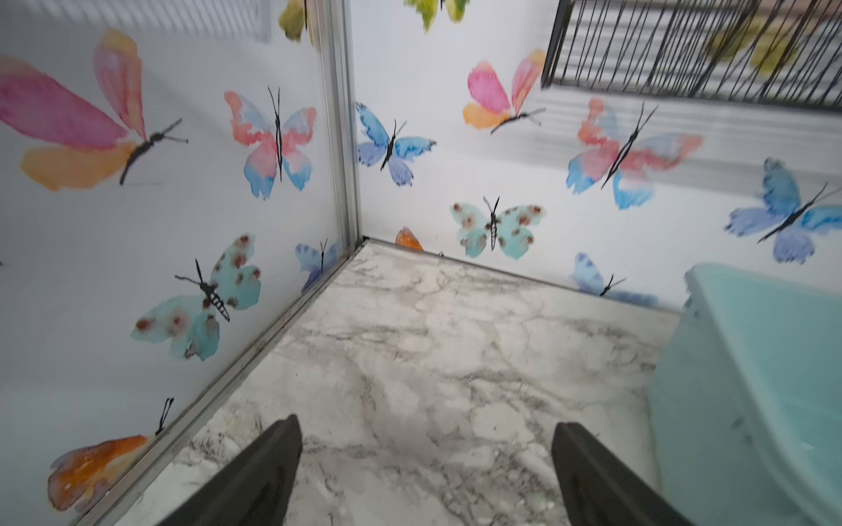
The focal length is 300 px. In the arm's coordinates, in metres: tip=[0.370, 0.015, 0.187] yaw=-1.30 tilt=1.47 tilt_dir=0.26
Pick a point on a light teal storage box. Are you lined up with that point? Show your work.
Light teal storage box: at (747, 384)
Going straight down, the gripper lands: below the picture
Error right in the picture ≈ 0.173 m
Error up in the picture ≈ 0.046 m
Picture right, in the arm's axes = (cos(yaw), sin(yaw)) = (cos(-1.30), sin(-1.30)) = (0.267, -0.964)
Picture up, in the arm's axes = (-sin(yaw), cos(yaw)) = (0.964, 0.267)
Move = error right × picture right + error up × picture up = 0.173 × (0.267, -0.964) + 0.046 × (0.964, 0.267) = (0.091, -0.154) m
New position = tip + move = (0.370, 0.015) + (0.091, -0.154) = (0.461, -0.139) m
Length of the move = √(0.091² + (-0.154)²) = 0.179 m
Lined up (within 0.02 m)? 0.179 ≥ 0.02, so no
